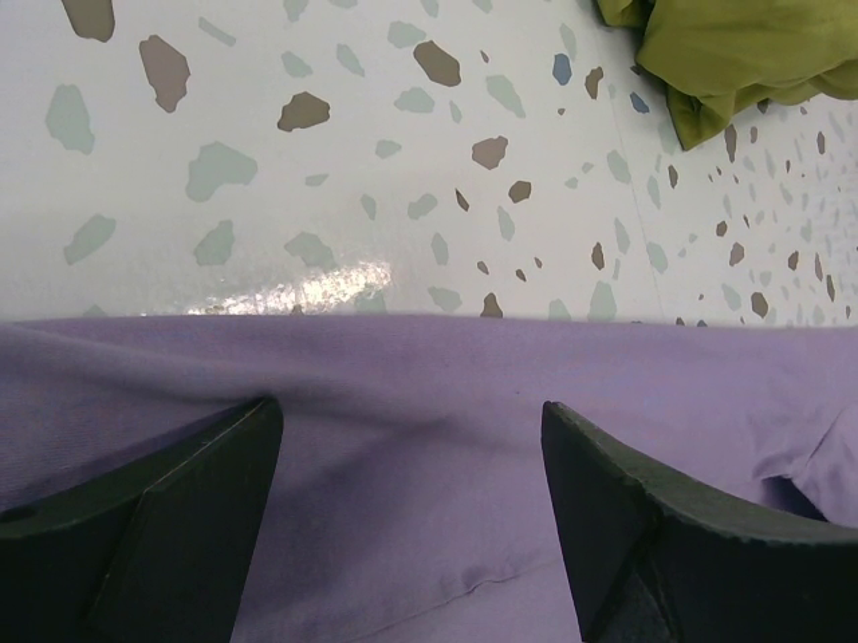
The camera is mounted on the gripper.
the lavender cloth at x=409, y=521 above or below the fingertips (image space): Below.
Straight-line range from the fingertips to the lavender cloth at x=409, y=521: 4.6 centimeters.
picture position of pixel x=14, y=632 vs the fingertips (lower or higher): Lower.
